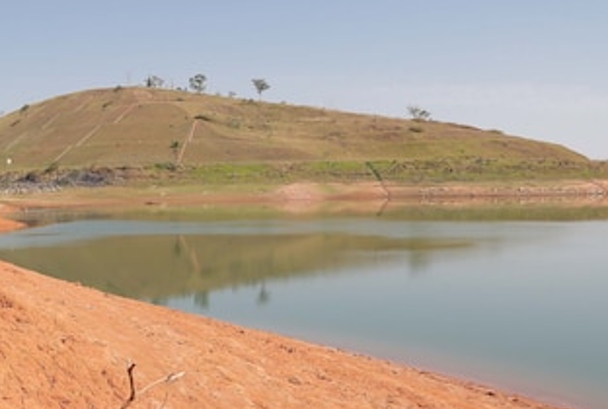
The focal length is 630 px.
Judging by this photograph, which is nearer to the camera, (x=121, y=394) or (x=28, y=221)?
(x=121, y=394)

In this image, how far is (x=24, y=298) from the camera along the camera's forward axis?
6.98m

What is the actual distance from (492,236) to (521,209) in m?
26.3

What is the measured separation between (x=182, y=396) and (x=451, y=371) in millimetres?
7562

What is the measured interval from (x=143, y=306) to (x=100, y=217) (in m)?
42.8

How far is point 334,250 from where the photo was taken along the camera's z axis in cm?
3113

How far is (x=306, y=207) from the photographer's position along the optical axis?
6448cm

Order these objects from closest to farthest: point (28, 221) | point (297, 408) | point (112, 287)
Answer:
point (297, 408) < point (112, 287) < point (28, 221)

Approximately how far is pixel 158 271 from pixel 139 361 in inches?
676

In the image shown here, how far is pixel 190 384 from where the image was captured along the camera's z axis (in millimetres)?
7162

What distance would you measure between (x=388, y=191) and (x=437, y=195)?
5.48 metres

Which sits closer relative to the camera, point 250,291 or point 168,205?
point 250,291

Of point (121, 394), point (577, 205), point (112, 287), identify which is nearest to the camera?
point (121, 394)

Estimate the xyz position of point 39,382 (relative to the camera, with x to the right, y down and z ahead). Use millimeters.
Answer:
(-2233, 1510, 5005)

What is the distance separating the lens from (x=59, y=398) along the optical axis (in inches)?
198

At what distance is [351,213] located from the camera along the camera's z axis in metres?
57.1

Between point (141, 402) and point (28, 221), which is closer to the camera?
point (141, 402)

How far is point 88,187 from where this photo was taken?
2918 inches

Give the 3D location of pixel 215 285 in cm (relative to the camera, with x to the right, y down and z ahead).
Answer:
(-312, 284, 2162)

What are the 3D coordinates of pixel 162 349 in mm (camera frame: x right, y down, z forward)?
(-1932, 1986, 8317)

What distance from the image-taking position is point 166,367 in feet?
24.7

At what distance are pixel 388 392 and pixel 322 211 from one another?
50165 millimetres

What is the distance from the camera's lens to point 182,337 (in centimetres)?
938
